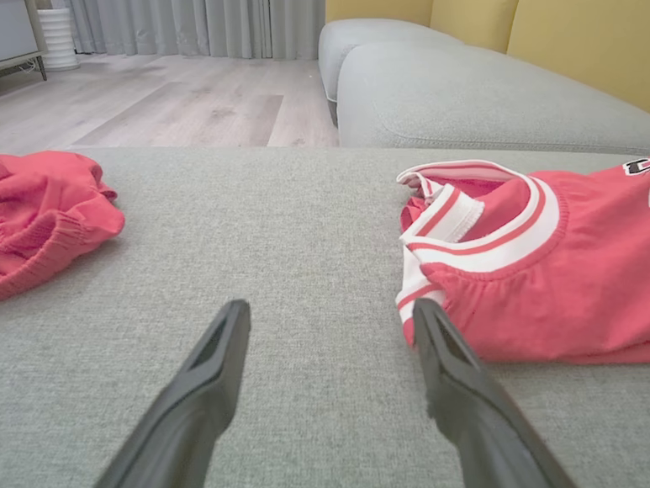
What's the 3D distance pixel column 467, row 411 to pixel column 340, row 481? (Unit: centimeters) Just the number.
8.8
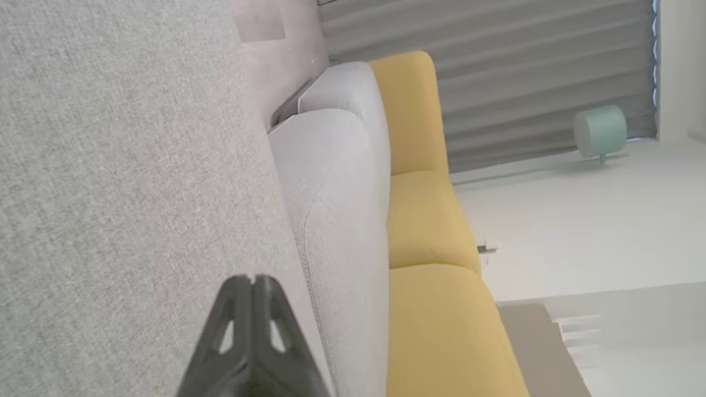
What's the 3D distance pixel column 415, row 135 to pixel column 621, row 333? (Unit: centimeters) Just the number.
143.5
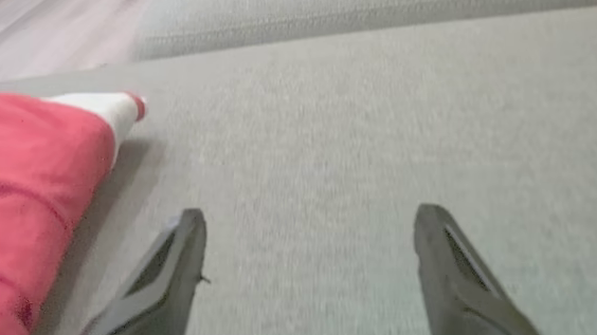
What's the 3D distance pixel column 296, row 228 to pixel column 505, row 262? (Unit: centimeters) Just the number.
7.8
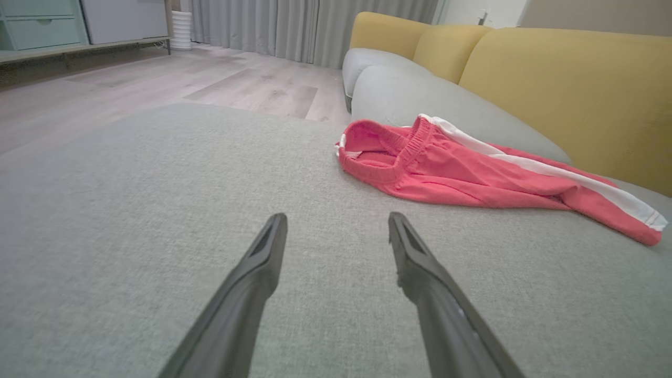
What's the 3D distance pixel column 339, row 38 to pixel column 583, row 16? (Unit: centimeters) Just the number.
271.5
